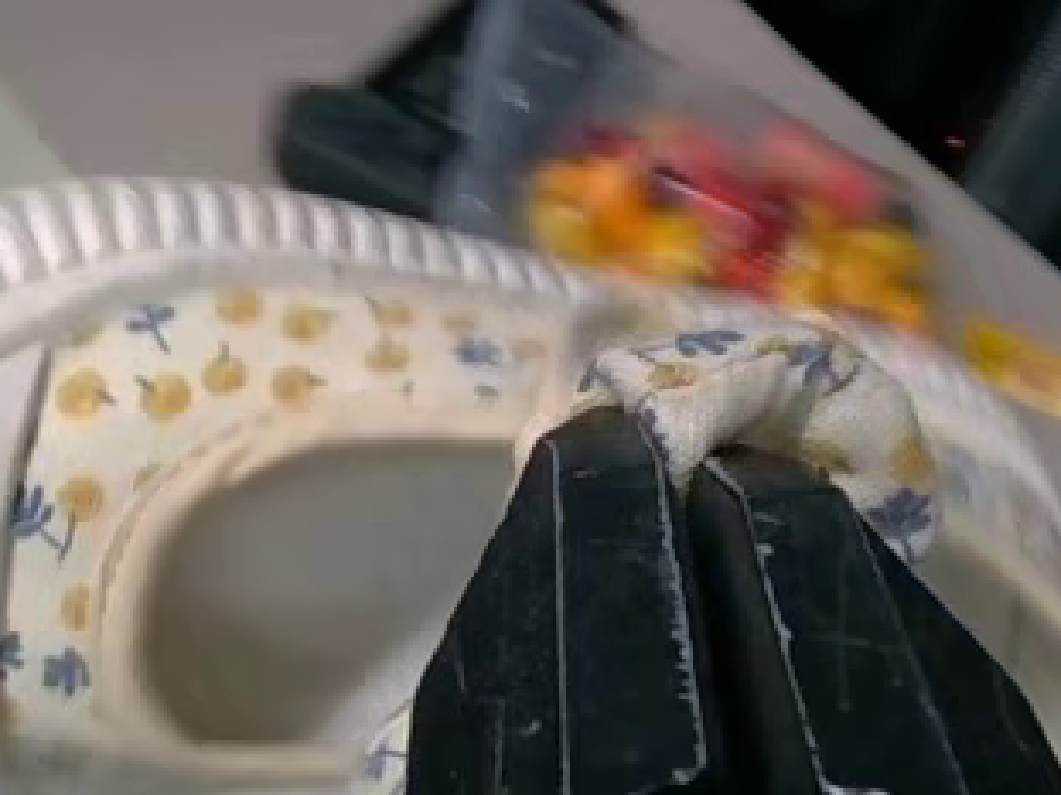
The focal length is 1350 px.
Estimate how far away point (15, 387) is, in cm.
12.4
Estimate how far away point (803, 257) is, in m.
0.522
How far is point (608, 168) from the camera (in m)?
0.528
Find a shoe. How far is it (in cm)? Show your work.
Location: (100, 482)
Endpoints: (148, 182), (148, 789)
Size in pixels = 789 − 182 = 607 px
Actual size ≈ 5.9 cm
Depth = focal length × actual size ÷ size in pixels = 1350 × 5.9 ÷ 607 = 13.1 cm
